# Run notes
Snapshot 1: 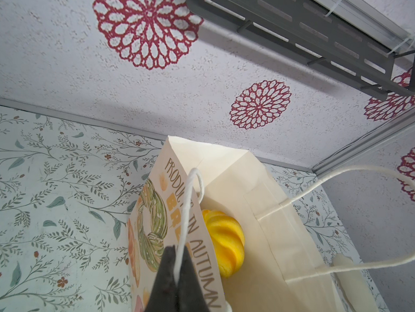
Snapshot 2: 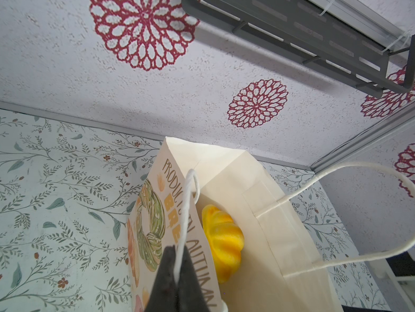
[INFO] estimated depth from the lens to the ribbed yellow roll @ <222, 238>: 23 cm
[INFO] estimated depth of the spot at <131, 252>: 30 cm
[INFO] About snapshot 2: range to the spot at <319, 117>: 65 cm
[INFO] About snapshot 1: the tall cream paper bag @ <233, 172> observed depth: 25 cm
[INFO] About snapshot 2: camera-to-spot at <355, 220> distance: 76 cm
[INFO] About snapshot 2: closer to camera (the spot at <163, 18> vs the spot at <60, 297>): the spot at <60, 297>
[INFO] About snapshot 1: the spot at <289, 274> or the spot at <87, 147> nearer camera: the spot at <289, 274>
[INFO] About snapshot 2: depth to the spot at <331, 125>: 70 cm
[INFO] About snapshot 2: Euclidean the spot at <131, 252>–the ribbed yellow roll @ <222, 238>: 18 cm
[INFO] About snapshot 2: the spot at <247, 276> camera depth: 25 cm
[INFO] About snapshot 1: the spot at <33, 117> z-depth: 37 cm
